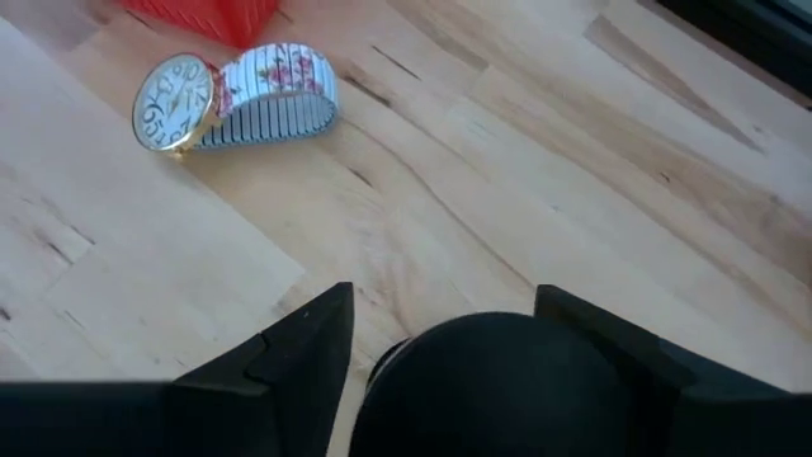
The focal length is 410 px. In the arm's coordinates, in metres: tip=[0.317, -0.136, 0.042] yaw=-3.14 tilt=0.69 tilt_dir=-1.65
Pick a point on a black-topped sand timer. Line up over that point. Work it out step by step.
Black-topped sand timer: pixel (494, 380)
Spot straight below the gripper: (423, 322)
Gap right in the image ≈ 0.001 m
Gap up in the image ≈ -0.019 m
Image right, in the arm's axes = (cos(yaw), sin(yaw)) = (cos(-3.14), sin(-3.14)) = (-1.000, -0.002)
Image up, in the arm's axes = (-sin(yaw), cos(yaw)) = (0.002, -1.000)
Move = gap right × image right + gap up × image up = 0.001 × (-1.000, -0.002) + (-0.019) × (0.002, -1.000) = (-0.001, 0.019) m
New position = tip + move = (0.317, -0.136) + (-0.001, 0.019) = (0.316, -0.117) m
Distance to move = √((-0.001)² + 0.019²) = 0.019 m
Lined up to begin with (within 0.02 m)? 0.019 < 0.02, so yes
